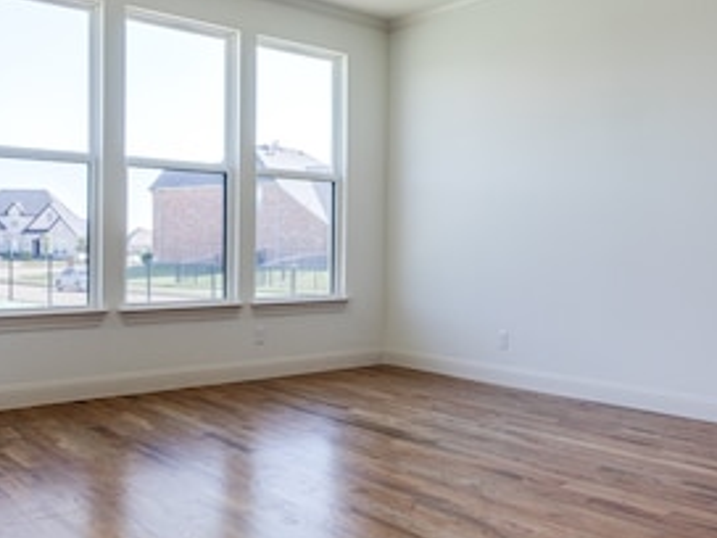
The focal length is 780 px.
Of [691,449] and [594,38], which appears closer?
[691,449]

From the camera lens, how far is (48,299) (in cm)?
520

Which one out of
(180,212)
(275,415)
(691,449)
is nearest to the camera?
(691,449)

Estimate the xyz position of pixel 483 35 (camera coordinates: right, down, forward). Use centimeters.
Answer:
(97, -179, 588)

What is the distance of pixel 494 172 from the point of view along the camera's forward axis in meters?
5.84

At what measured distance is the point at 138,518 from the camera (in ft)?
10.2

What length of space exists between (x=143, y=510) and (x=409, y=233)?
384 centimetres

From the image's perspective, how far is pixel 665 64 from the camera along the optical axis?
15.5ft

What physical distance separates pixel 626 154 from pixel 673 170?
1.16ft

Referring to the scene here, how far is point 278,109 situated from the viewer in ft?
20.4

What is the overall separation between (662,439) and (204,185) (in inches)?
142

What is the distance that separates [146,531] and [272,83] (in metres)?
4.02

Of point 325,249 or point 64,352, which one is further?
point 325,249

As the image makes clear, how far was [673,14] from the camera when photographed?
4.65 meters

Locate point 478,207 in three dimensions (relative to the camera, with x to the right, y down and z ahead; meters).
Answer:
(0.93, -0.48, 5.96)

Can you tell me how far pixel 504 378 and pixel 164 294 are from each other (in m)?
2.53

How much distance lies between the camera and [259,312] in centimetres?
611

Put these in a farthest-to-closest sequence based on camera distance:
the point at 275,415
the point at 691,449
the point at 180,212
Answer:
1. the point at 180,212
2. the point at 275,415
3. the point at 691,449

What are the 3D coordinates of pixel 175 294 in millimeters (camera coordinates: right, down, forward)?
(-1298, 169, 5732)

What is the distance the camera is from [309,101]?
6426 millimetres

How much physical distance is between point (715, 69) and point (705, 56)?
11 cm

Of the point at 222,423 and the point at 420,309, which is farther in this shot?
the point at 420,309

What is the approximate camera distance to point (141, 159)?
5.48 metres
